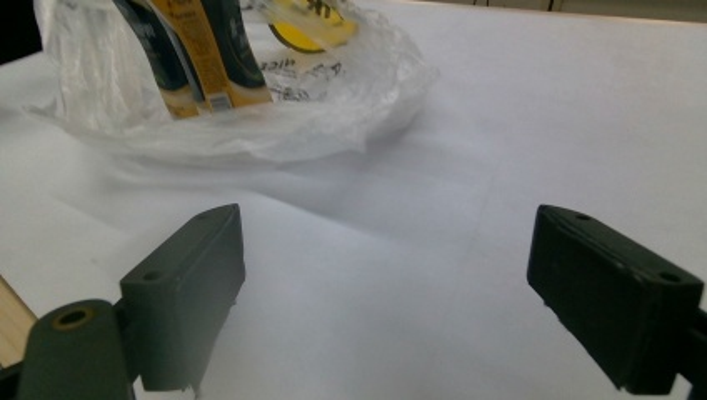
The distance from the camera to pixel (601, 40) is 14 inches.
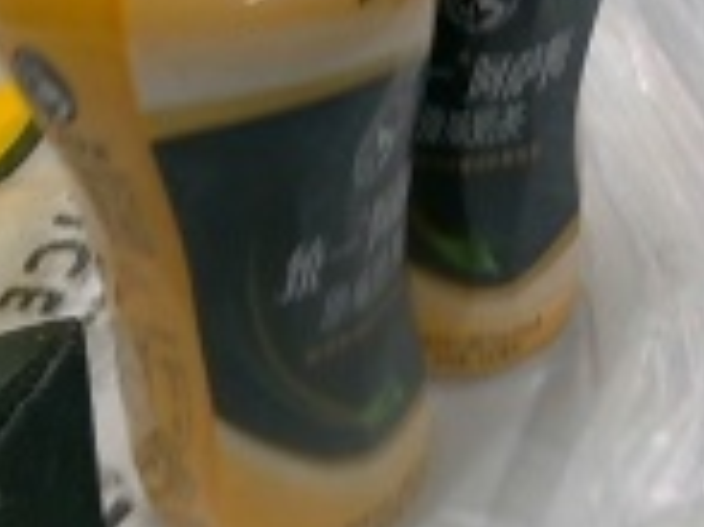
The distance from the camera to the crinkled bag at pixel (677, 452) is 9 inches.
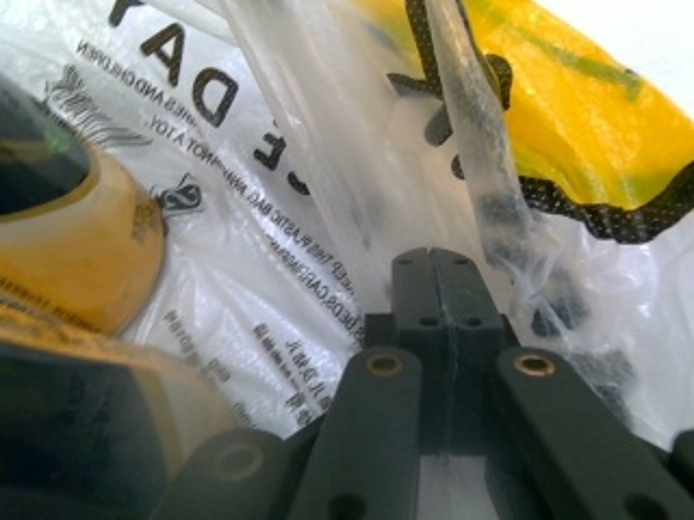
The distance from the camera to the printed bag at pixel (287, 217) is 5 inches.
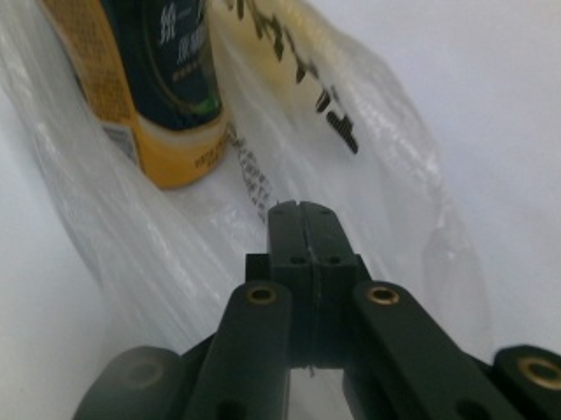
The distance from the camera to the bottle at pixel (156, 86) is 5 inches.
